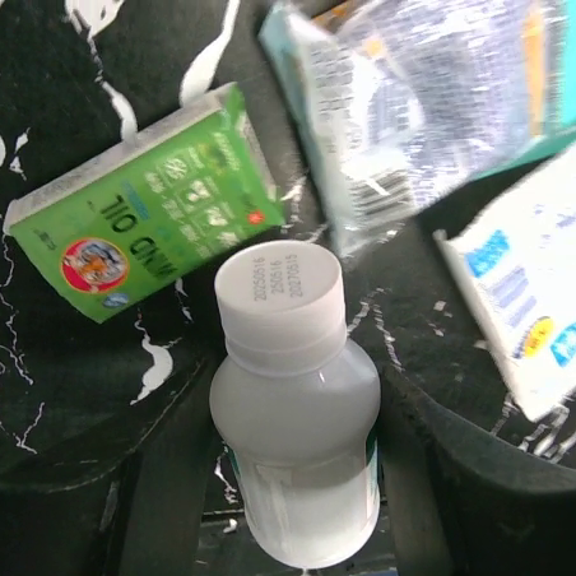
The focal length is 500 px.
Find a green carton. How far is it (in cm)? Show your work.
Position in the image: (171, 198)
Edges: (39, 270), (258, 150)
Size in pixels = √((258 − 39)² + (270 − 150)²) = 250 px
Actual size ≈ 5.8 cm
Distance from the camera = focal length × actual size / size in pixels = 500 × 5.8 / 250 = 11.6 cm
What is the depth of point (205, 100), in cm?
11.8
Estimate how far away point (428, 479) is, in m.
0.080
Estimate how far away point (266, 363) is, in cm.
11.2
